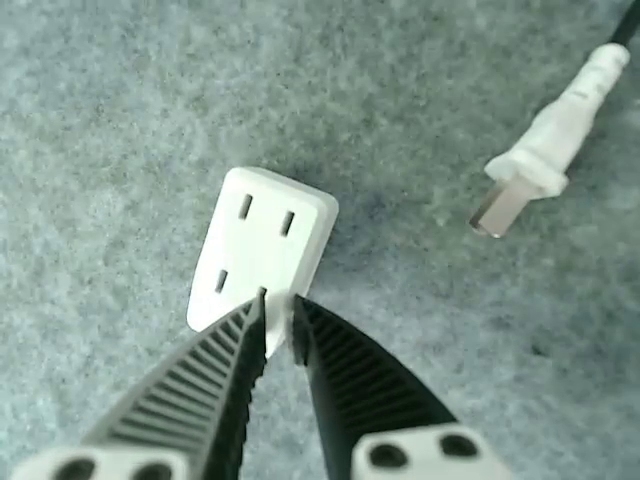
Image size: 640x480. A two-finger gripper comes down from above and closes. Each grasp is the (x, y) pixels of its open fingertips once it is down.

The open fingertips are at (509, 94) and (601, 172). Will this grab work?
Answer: Yes

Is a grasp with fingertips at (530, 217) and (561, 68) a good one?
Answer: No

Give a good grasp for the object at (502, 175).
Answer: [[490, 96], [599, 192]]

